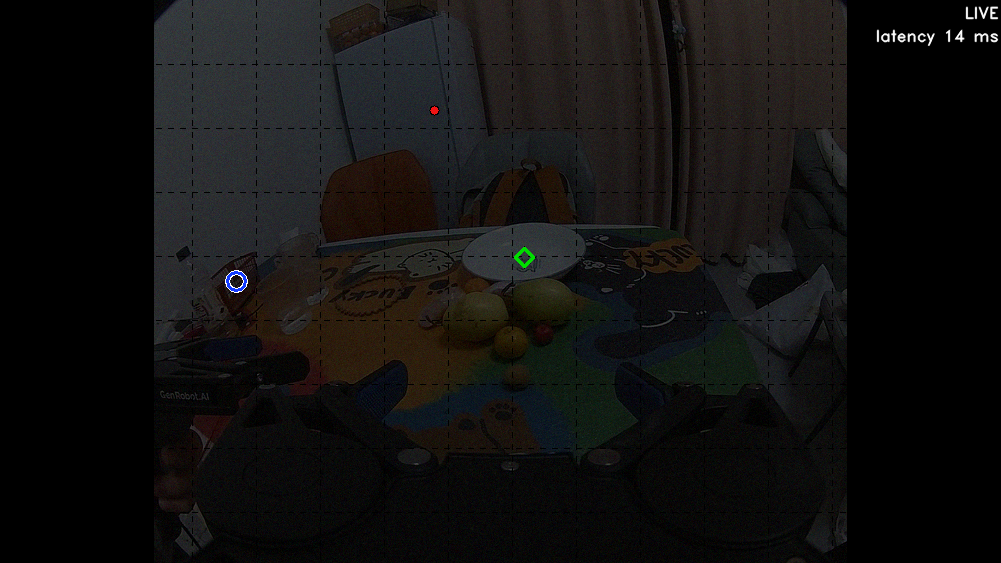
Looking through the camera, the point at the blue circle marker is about 62.7 centimeters away.
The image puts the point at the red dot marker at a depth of 112.3 centimeters.
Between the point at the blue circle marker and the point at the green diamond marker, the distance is 75.1 centimeters.
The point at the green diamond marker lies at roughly 57.3 centimeters from the camera.
